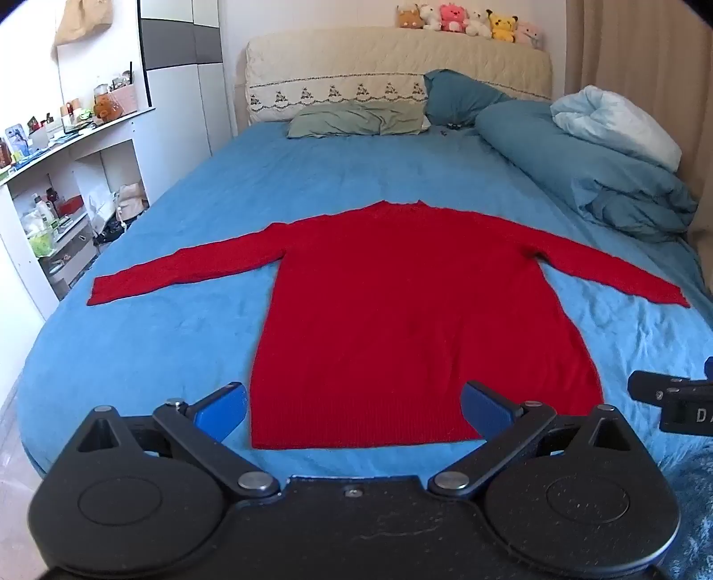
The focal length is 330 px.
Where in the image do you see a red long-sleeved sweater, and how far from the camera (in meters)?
[401,304], 0.453 meters

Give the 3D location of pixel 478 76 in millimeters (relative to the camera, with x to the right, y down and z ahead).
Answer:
(695, -1303, 1414)

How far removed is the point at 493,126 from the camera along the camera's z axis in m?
1.07

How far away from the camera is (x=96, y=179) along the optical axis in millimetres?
970

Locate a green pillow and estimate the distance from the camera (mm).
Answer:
(357,118), 1306 mm

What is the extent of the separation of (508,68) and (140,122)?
185.3 cm

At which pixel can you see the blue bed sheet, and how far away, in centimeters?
[178, 339], 41.9 centimeters

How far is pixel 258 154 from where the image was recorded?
1106 millimetres

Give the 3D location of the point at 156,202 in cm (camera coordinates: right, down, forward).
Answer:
(-56.5, -31.0, 79.5)

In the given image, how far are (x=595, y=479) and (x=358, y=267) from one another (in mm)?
486

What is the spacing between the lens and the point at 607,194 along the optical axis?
60.8 cm

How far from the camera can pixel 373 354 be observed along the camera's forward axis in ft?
1.28

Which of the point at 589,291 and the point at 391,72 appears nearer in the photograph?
the point at 589,291

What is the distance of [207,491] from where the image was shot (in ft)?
0.18

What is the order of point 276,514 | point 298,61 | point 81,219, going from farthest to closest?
point 298,61, point 81,219, point 276,514

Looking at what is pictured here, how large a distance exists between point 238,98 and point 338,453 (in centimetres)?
202.4

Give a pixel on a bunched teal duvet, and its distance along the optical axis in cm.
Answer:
[593,165], 61.7 cm

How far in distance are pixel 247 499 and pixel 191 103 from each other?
1696 millimetres

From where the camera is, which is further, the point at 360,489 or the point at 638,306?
the point at 638,306

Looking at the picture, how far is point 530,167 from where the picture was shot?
2.702ft

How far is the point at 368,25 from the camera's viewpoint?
4.391 ft
